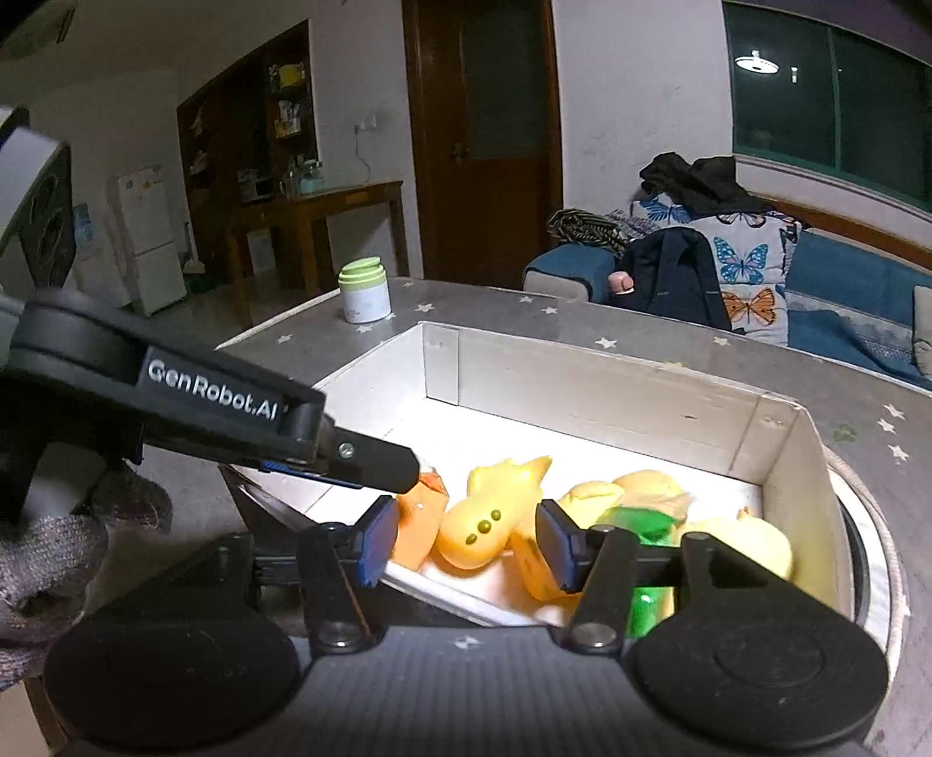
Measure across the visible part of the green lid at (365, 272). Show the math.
Physical size ~ 6.1 cm
Opposite edges: (338, 279), (384, 268)
Size in the image = sqrt((384 - 338)**2 + (279 - 268)**2) = 47 px
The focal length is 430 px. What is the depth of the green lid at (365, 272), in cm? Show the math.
Distance = focal length * physical size / size in the image = 430 * 6.1 / 47 = 55.8 cm
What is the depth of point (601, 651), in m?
0.052
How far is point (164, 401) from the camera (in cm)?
7.7
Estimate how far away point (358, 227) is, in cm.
257.6
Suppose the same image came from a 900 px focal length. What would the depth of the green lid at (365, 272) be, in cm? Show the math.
Distance = focal length * physical size / size in the image = 900 * 6.1 / 47 = 116.8 cm
